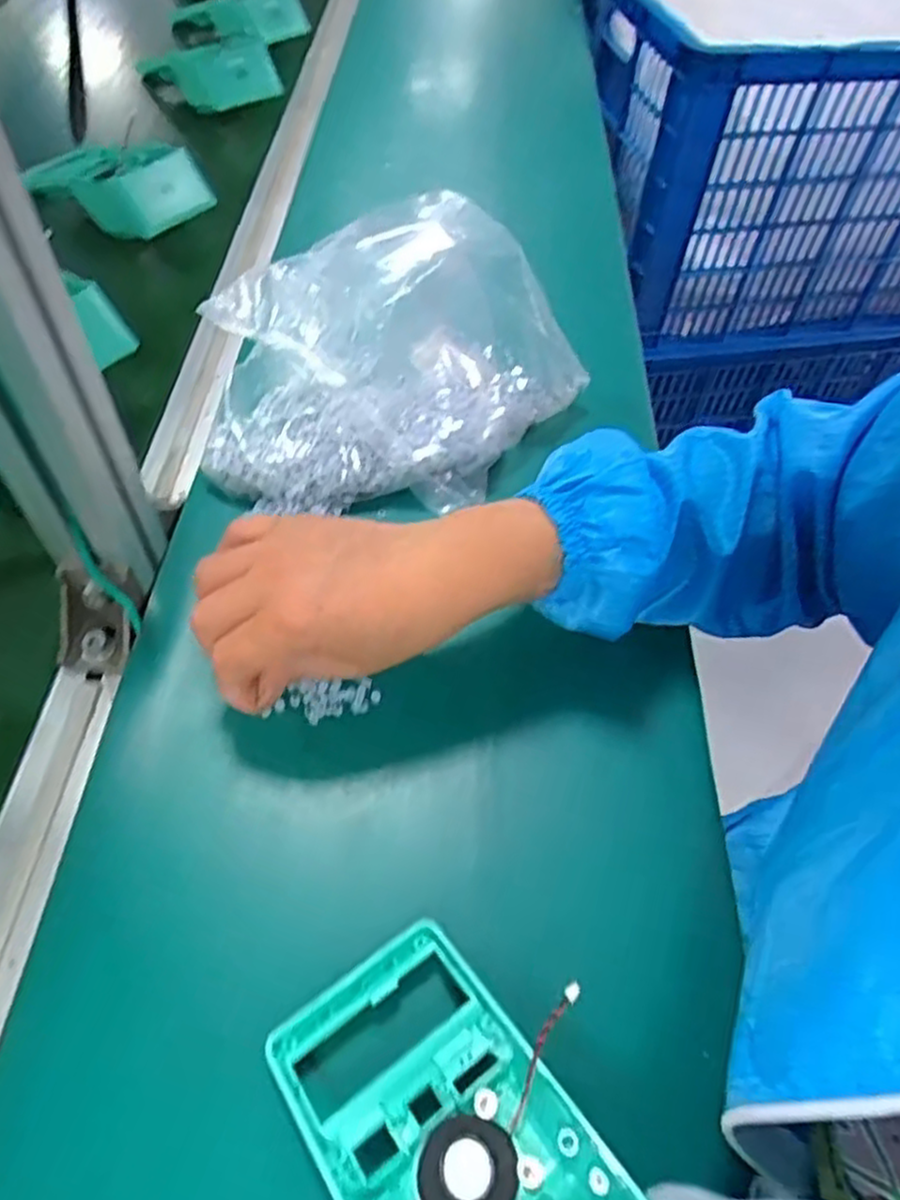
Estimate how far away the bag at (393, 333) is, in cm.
46.4
